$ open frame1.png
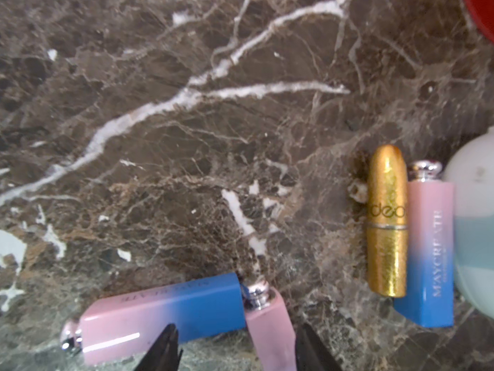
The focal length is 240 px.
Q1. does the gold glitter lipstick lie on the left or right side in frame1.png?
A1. Right.

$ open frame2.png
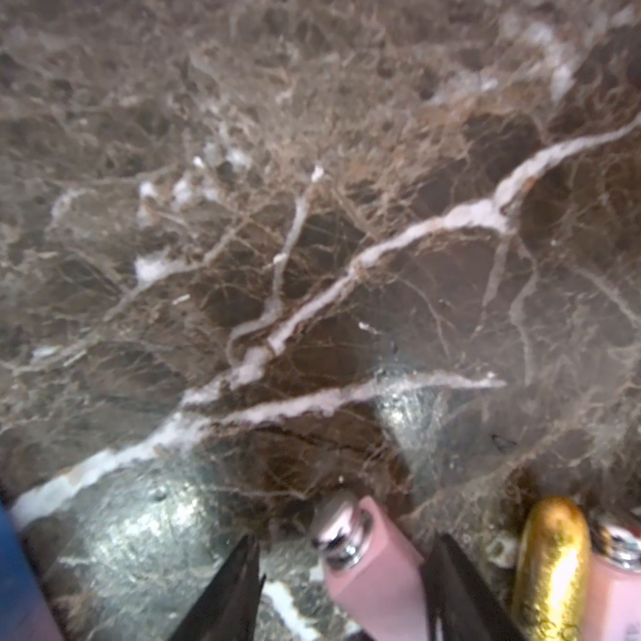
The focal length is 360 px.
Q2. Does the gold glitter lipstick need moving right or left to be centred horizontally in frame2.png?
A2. Left.

